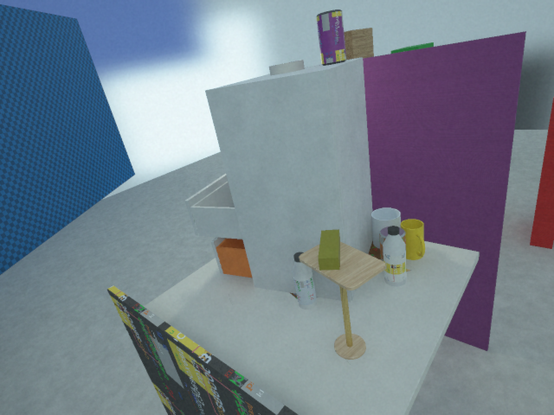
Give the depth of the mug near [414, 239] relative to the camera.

Approx. 97.3 cm

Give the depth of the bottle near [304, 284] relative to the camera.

Approx. 85.5 cm

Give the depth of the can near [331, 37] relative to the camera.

Approx. 82.2 cm

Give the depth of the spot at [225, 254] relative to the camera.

Approx. 104.7 cm

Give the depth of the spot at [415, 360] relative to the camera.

Approx. 69.3 cm

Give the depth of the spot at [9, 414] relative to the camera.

Approx. 167.2 cm

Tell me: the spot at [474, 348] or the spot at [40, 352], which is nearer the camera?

The spot at [474, 348]

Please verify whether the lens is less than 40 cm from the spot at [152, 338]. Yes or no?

No

